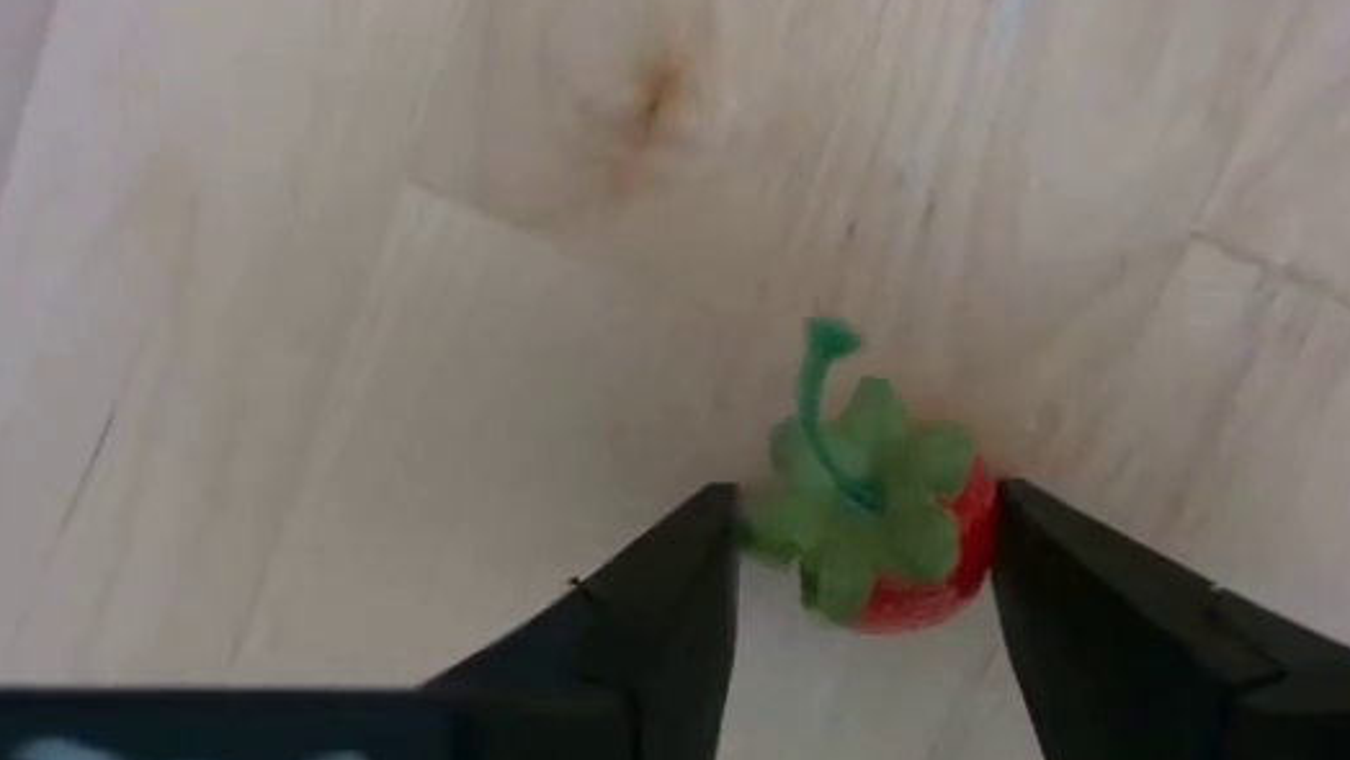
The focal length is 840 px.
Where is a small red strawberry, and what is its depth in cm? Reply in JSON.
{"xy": [872, 511], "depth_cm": 10.2}
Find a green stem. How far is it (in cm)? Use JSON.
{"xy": [833, 341], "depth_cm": 10.6}
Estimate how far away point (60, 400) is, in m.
0.110
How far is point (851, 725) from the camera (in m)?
0.114
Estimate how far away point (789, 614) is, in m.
0.112
